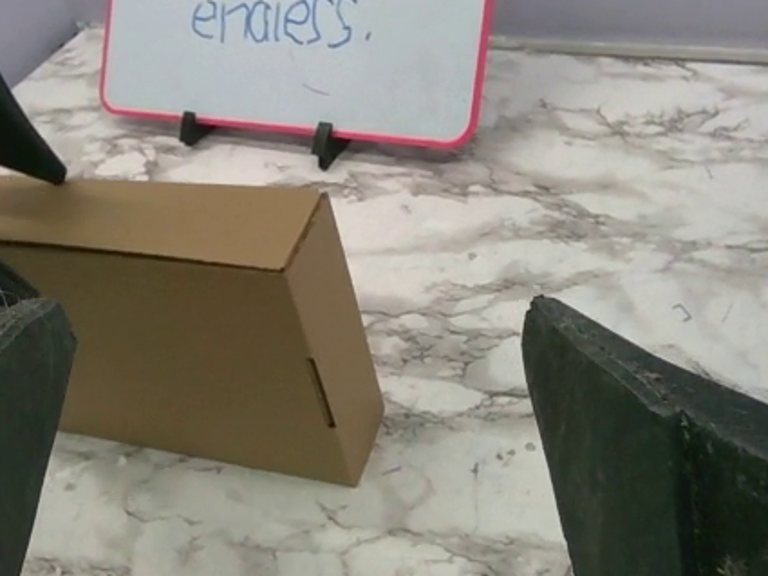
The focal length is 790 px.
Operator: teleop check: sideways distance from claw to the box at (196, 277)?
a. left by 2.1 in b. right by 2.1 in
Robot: a
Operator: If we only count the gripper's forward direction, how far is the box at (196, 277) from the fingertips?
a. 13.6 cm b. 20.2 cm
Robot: a
